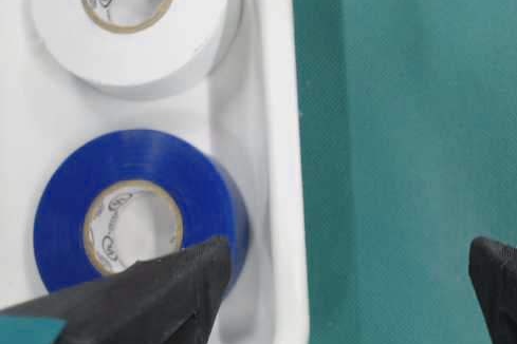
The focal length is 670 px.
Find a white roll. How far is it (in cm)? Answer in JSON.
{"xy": [142, 38], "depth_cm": 24.6}
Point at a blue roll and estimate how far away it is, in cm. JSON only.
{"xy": [153, 157], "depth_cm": 24.2}
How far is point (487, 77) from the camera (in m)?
0.248
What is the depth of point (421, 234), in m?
0.245
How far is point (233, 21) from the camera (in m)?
0.255
